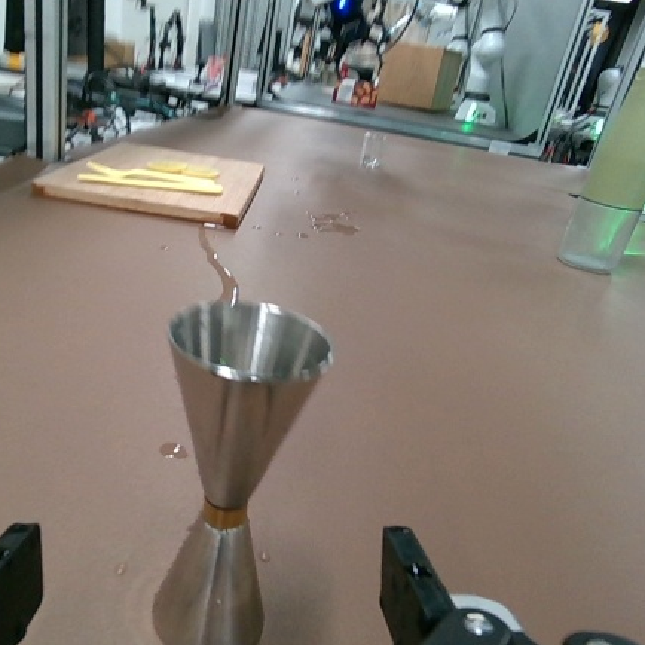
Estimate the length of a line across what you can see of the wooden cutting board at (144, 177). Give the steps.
True size ≈ 23.9 cm
Edges: (67, 165), (252, 196)
Size in pixels = √((252 − 67)² + (196 − 165)²) = 188 px
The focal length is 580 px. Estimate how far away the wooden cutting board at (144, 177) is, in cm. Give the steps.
Depth = focal length × true size / size in pixels = 580 × 23.9 / 188 = 73.7 cm
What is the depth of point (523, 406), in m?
0.38
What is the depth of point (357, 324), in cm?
46.5
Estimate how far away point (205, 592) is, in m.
0.20
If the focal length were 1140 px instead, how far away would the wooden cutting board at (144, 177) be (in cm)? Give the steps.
Depth = focal length × true size / size in pixels = 1140 × 23.9 / 188 = 144.9 cm
